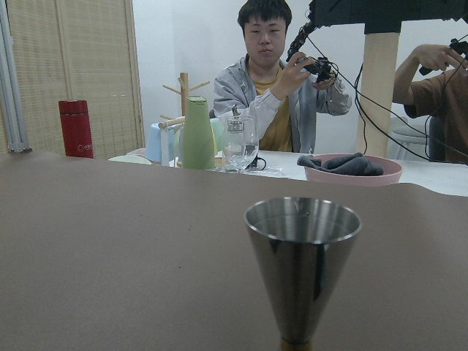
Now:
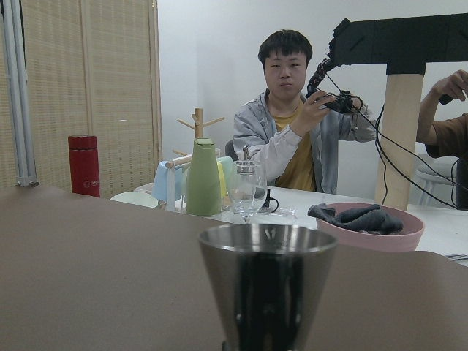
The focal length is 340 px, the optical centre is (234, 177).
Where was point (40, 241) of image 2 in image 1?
[50, 194]
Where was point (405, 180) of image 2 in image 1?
[383, 135]
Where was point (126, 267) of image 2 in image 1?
[139, 208]
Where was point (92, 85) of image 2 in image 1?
[69, 56]
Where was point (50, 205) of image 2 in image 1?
[49, 166]
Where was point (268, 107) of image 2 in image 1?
[248, 72]
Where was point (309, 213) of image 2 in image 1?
[298, 163]
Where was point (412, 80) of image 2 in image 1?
[389, 39]
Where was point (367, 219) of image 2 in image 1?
[351, 165]
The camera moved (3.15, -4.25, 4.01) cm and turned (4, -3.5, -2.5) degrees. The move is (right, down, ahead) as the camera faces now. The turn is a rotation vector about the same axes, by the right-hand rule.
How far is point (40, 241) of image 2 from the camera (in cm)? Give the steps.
In image 1: (50, 194)
Lens distortion: small
Without the rotation = (50, 194) rotated by (-4, 3.5, 2.5) degrees = (74, 210)
Disparity in x = 74 − 40 = 34 px
Pixels from centre = 74 − 234 = -160 px
Depth = (focal length × move right − pixels from centre × move ahead) ÷ disparity = (340 × 3.15 − (-160) × 4.01) ÷ 34 = (1071 − (-641.6)) ÷ 34 = 1712.6 ÷ 34 = 50.4 cm
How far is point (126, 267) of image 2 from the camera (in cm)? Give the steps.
In image 1: (139, 208)
Lens distortion: small
Without the rotation = (139, 208) rotated by (-4, 3.5, 2.5) degrees = (159, 228)
Disparity in y = 228 − 267 = -39 px
Pixels from centre = 228 − 177 = 51 px
Depth = (focal length × move down − pixels from centre × move ahead) ÷ disparity = (340 × (-4.25) − 51 × 4.01) ÷ (-39) = (-1445 − 204.51) ÷ (-39) = -1649.51 ÷ (-39) = 42.3 cm
